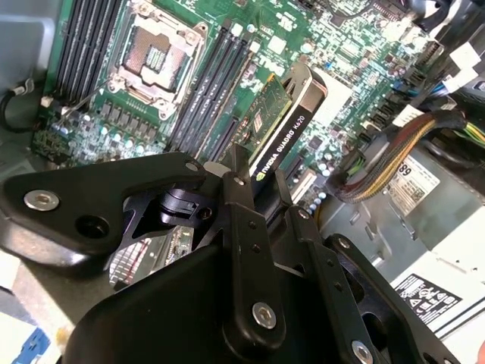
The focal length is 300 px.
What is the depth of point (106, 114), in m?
0.307
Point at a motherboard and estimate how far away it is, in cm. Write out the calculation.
Location: (155, 76)
Opposite edges: (51, 55), (387, 110)
Apparent size = sqrt((387 - 51)^2 + (110 - 55)^2) = 340 px
True size: about 33.4 cm
Distance from the camera = focal length * true size / apparent size = 300 * 33.4 / 340 = 29.5 cm
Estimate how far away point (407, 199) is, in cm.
24.6
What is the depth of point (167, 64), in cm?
28.6
